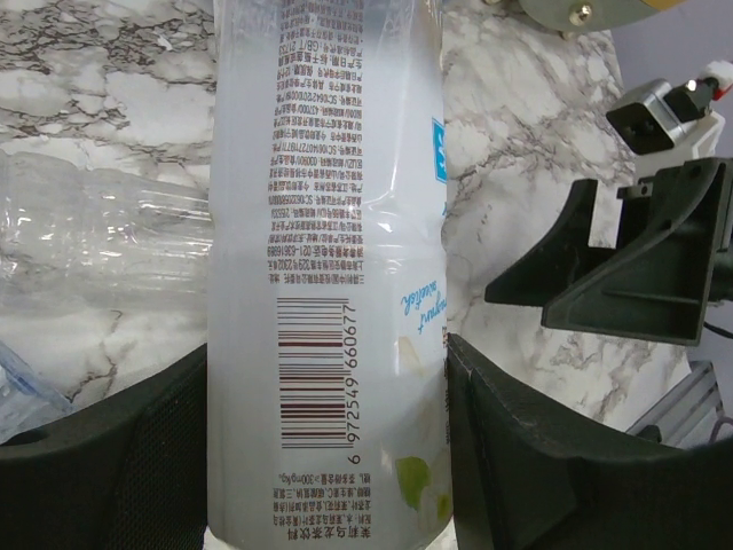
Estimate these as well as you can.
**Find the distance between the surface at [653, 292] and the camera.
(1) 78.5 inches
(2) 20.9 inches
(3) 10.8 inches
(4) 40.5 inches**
3

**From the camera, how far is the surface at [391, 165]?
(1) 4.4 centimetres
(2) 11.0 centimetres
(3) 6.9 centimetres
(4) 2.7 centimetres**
2

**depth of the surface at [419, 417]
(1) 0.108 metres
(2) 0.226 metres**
1

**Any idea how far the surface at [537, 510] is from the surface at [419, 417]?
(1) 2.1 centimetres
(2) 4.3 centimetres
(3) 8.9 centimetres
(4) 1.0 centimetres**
2

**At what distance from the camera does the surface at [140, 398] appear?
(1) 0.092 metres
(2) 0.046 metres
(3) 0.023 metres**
1

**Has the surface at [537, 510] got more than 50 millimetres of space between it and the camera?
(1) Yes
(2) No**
1

